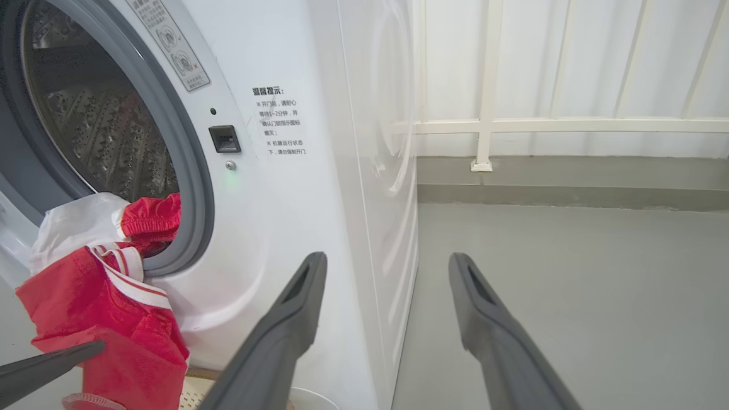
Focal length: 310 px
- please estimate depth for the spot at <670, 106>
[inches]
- approximately 38.8 inches
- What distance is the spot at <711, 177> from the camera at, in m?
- approximately 0.936 metres
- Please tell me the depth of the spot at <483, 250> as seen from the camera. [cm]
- approximately 85.9 centimetres
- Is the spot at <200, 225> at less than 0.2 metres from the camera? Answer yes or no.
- no
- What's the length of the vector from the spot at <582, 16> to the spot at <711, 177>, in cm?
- approximately 66.5 centimetres
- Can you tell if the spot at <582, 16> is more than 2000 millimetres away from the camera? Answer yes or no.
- no
